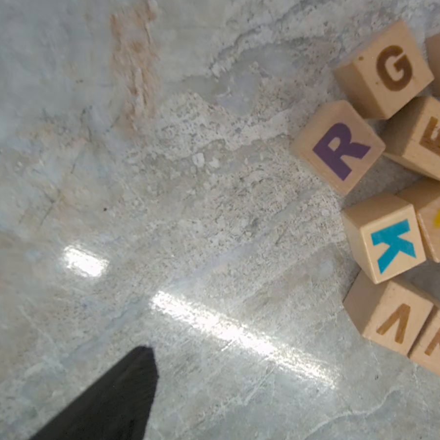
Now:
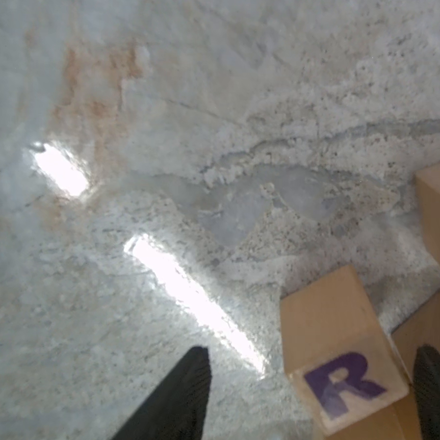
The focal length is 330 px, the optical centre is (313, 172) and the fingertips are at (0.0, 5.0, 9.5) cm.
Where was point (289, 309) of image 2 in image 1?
[296, 144]
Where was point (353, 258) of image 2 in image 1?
[327, 98]
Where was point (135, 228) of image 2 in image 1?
[181, 121]
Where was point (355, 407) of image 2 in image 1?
[355, 166]
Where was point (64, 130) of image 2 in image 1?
[121, 68]
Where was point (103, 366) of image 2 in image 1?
[189, 235]
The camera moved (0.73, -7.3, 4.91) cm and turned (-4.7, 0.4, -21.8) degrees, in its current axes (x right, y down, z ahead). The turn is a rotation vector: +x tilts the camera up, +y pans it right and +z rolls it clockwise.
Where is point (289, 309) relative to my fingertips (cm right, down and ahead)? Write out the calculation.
Same point in image 1: (296, 144)
Lens distortion: small
With the camera's turn undone = (296, 144) rotated by (4.7, -0.4, 21.8) degrees = (310, 112)
Shift in y = 112 - 309 = -197 px
Pixels from centre = 112 - 172 = -60 px
Depth = (focal length * move down - pixels from centre * move ahead) / shift = (330 * (-7.3) - (-60) * 4.91) / (-197) = (-2409 - (-294.6)) / (-197) = -2114.4 / (-197) = 10.7 cm
Right of the camera ~ -0.8 cm
Down from the camera ~ 4.2 cm
Offset = (right, down, depth) - fingertips = (-0.8, 4.2, 10.7) - (0.0, 5.0, 9.5) = (-0.8, -0.8, 1.2) cm
Would the fingertips close on that exact spot? no
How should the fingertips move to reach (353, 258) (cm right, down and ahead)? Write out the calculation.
Same point in image 1: (327, 98)
Lens distortion: small
With the camera's turn undone = (327, 98) rotated by (4.7, -0.4, 21.8) degrees = (357, 80)
Shift in y = 80 - 258 = -178 px
Pixels from centre = 80 - 172 = -92 px
Depth = (focal length * move down - pixels from centre * move ahead) / shift = (330 * (-7.3) - (-92) * 4.91) / (-178) = (-2409 - (-451.72)) / (-178) = -1957.28 / (-178) = 11.0 cm
Right of the camera ~ 1.3 cm
Down from the camera ~ 2.7 cm
Offset = (right, down, depth) - fingertips = (1.3, 2.7, 11.0) - (0.0, 5.0, 9.5) = (1.3, -2.3, 1.5) cm
Would the fingertips close on that exact spot? no
